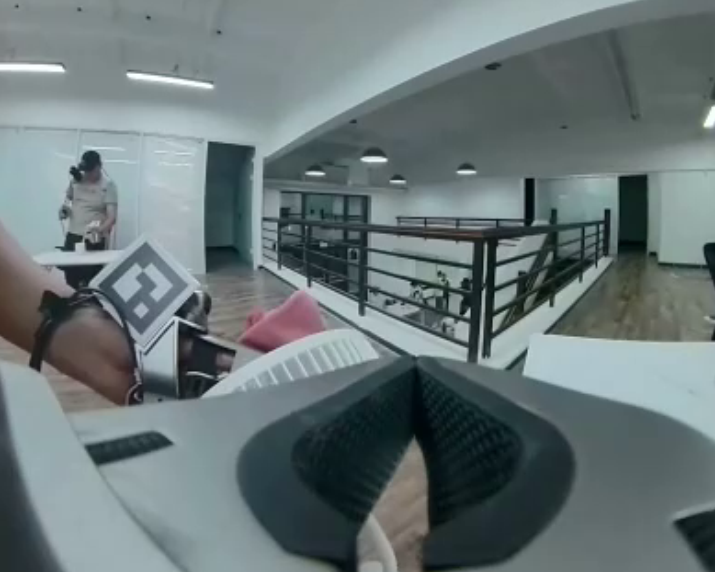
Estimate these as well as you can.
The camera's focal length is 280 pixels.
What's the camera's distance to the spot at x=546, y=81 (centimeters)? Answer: 288.2cm.
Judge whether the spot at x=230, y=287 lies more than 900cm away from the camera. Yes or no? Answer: no
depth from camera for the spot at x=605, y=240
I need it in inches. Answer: 166.3in, roughly.
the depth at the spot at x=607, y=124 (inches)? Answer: Close to 136.9in.
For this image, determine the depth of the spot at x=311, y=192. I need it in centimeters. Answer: Depth: 689.6cm.
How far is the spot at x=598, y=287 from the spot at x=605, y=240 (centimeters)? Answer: That's roughly 222.1cm.
